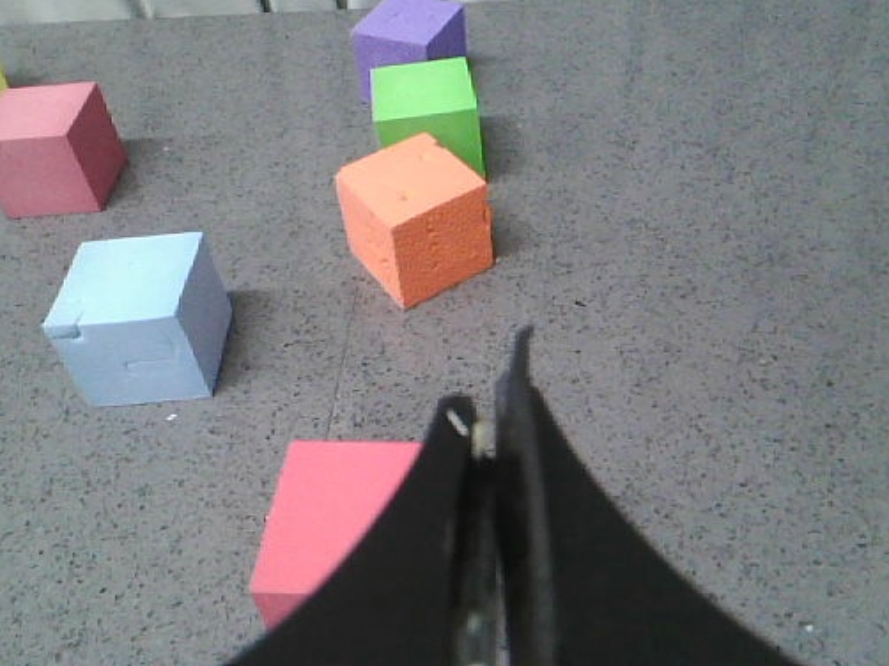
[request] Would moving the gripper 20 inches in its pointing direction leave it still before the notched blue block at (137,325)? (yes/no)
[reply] No.
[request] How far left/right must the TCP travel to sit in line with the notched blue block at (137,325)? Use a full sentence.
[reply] Laterally, the notched blue block at (137,325) lies away from the gripper tips by 6.3 inches left.
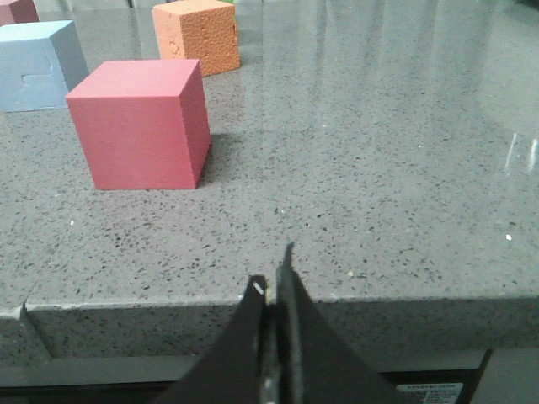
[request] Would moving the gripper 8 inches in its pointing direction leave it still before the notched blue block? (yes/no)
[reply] Yes.
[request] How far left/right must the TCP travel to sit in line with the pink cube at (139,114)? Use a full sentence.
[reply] Laterally, the pink cube at (139,114) lies away from the gripper tips by 2.9 inches left.
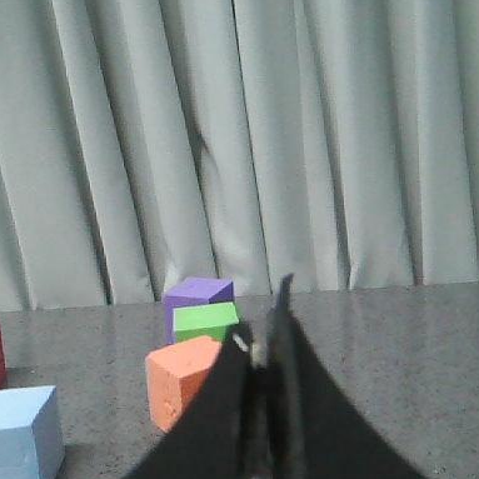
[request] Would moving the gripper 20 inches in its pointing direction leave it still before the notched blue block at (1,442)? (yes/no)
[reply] No.
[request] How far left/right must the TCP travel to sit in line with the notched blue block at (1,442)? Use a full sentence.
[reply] Laterally, the notched blue block at (1,442) lies away from the gripper tips by 6.9 inches left.
